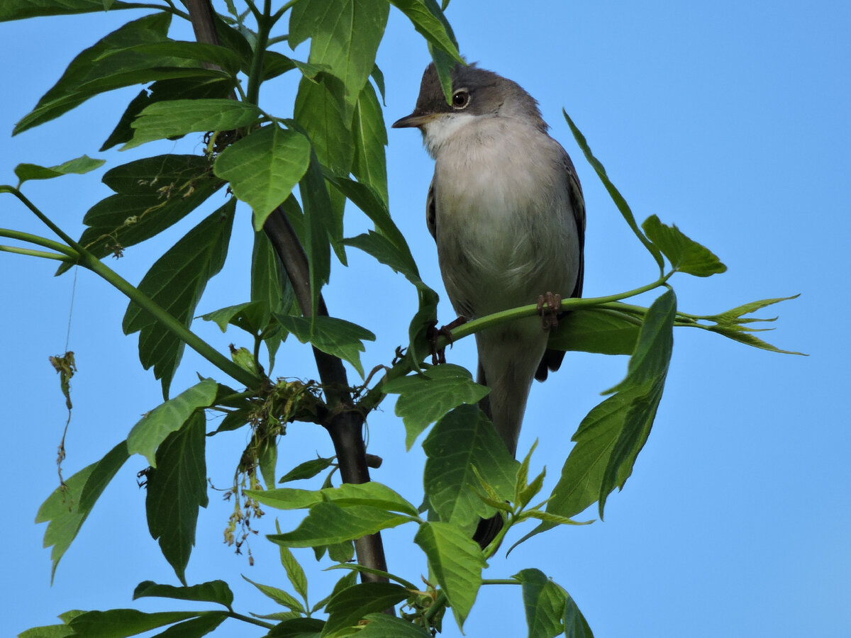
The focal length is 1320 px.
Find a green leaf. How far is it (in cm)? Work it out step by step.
Pixel: (617, 422)
Edge pixels: (515, 545), (676, 300)
Apparent span = sqrt((676 - 515)^2 + (545 - 300)^2) = 293 px
Physical span ≈ 8.1 cm
Distance = focal length * physical span / apparent span = 1320 * 8.1 / 293 = 36.5 cm
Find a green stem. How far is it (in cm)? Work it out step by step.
Pixel: (532, 310)
Edge pixels: (437, 342), (672, 273)
Apparent span = sqrt((672 - 437)^2 + (342 - 273)^2) = 245 px
Physical span ≈ 6.7 cm
Distance = focal length * physical span / apparent span = 1320 * 6.7 / 245 = 36.1 cm
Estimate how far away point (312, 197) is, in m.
0.348
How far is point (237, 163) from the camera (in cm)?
34.3
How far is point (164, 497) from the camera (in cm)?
38.2
